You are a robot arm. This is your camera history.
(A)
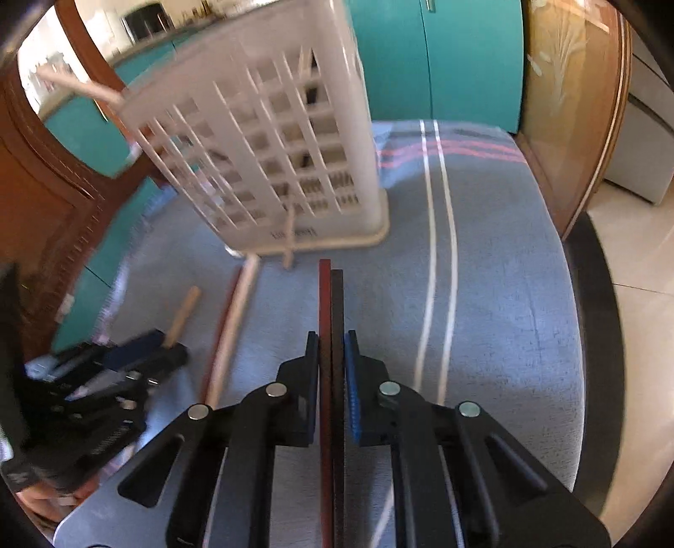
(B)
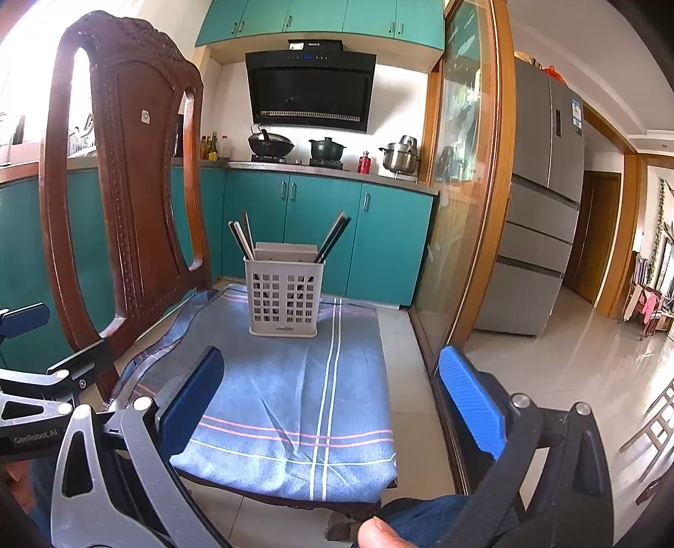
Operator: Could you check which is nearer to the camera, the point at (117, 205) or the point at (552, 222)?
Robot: the point at (117, 205)
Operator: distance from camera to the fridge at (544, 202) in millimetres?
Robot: 1122 millimeters
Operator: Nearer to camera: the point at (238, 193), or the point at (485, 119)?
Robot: the point at (485, 119)
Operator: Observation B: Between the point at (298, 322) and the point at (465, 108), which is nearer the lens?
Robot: the point at (298, 322)
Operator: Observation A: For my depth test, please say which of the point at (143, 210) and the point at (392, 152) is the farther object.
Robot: the point at (143, 210)
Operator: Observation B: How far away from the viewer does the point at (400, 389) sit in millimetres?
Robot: 961 millimeters
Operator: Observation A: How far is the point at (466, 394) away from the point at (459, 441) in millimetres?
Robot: 54 millimeters
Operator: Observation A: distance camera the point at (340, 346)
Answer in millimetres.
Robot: 116 millimeters
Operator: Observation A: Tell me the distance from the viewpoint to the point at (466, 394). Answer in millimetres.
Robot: 99 millimeters
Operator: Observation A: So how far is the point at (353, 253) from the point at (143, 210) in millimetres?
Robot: 278 millimeters
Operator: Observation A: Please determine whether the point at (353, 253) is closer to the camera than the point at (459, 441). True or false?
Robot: false
